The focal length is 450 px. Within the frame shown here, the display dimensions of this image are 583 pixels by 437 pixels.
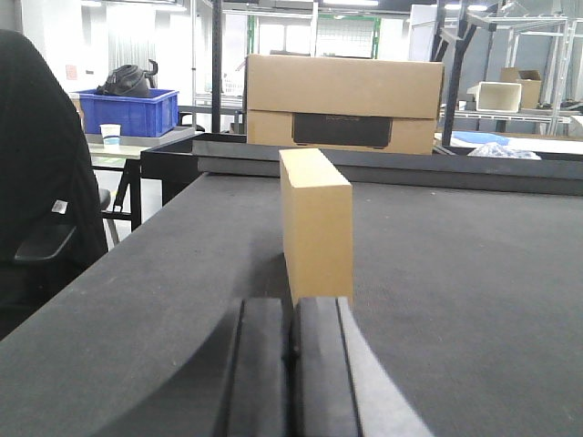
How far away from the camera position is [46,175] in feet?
3.100

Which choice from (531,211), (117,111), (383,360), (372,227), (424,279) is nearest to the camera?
(383,360)

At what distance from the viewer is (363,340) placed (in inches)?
3.75

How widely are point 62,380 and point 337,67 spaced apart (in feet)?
2.778

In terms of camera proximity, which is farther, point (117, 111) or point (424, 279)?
point (117, 111)

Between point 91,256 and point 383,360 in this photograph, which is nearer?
point 383,360

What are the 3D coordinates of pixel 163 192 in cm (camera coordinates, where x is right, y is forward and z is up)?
(-30.9, 116.7, 1.7)

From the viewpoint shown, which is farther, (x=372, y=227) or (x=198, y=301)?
(x=372, y=227)

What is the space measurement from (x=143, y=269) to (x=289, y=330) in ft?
1.659

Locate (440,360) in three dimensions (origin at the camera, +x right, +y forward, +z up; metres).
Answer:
(0.141, 0.405, -0.145)

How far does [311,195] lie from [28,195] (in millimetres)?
770

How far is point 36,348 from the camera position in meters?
0.397

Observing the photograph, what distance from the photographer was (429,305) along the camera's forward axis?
50.6 cm

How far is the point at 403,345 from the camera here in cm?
42.5

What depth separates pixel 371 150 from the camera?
3.517 feet

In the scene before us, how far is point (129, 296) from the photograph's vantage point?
0.502 metres

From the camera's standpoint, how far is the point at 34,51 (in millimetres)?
953

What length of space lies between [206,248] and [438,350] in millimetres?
348

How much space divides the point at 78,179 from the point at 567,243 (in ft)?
3.124

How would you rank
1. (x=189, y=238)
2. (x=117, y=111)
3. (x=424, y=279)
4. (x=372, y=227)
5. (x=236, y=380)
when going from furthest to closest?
1. (x=117, y=111)
2. (x=372, y=227)
3. (x=189, y=238)
4. (x=424, y=279)
5. (x=236, y=380)

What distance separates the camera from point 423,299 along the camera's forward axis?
51.8 cm

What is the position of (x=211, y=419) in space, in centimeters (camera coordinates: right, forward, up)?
(-1.1, 7.1, -3.4)

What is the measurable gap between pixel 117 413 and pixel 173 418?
0.295 metres
